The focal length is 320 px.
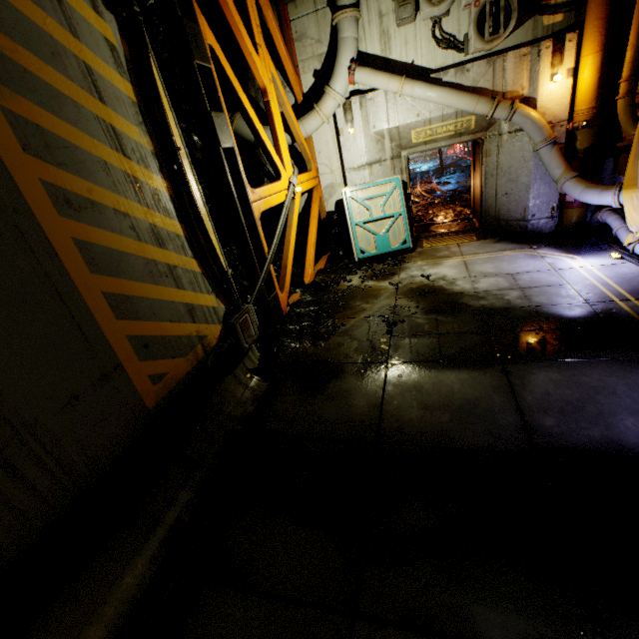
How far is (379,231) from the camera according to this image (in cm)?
885

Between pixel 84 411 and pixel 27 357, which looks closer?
pixel 27 357

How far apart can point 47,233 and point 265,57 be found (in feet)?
20.2

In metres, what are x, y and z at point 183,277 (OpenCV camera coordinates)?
(-1.65, -0.51, 3.88)

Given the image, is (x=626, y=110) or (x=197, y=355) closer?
(x=197, y=355)

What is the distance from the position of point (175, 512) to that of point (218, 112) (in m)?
5.21

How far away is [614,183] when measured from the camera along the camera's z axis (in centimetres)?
716

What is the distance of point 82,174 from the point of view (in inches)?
110

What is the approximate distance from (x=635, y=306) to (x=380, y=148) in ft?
21.6

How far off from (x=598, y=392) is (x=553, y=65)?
7249 millimetres

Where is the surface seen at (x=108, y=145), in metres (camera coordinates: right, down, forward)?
(-2.01, -1.66, 3.05)

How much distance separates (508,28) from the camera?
6.52 m

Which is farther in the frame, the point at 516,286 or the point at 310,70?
the point at 310,70

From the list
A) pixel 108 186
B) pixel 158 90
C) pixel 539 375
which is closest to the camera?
pixel 108 186

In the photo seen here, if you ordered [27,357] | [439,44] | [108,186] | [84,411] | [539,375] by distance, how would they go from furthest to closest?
[439,44] > [539,375] > [108,186] > [84,411] > [27,357]

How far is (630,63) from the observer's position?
19.3ft

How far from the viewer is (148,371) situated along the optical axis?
3.32 m

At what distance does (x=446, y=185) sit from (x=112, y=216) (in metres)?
18.0

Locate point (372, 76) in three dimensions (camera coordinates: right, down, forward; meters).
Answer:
(1.25, -5.70, 7.49)

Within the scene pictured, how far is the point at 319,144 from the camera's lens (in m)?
9.02

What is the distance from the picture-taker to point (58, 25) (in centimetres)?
268

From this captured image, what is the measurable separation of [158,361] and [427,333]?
394 cm

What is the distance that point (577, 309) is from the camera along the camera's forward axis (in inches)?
195
